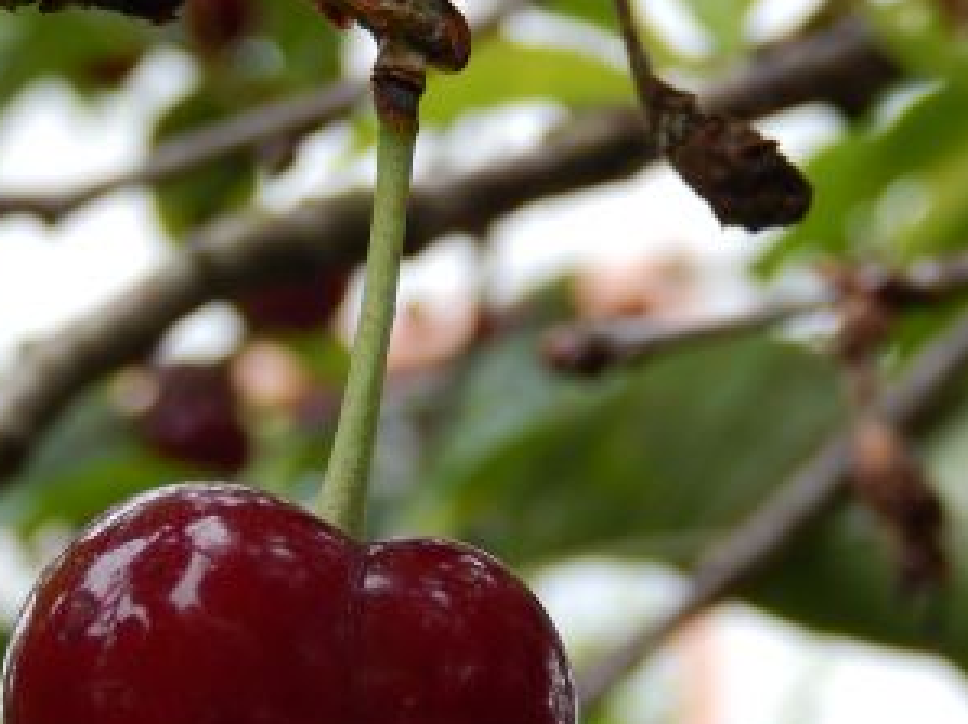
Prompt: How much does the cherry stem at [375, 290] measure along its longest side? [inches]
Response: 0.7 inches

